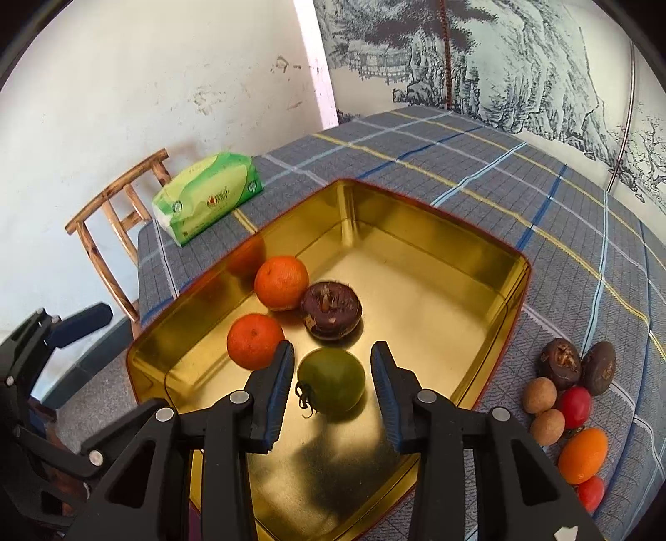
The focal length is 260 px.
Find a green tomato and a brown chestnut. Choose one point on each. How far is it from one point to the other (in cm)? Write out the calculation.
Green tomato: at (331, 376), depth ≈ 12.5 cm
Brown chestnut: at (329, 305), depth ≈ 16.3 cm
Offset across the image ≈ 3.4 cm
Depth offset = 16.3 - 12.5 = 3.8 cm
Straight-line distance = √(offset across the image² + depth offset²) = √(3.4² + 3.8²) = 5.1 cm
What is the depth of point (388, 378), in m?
0.090
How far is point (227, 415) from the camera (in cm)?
6.6
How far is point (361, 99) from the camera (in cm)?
73.9
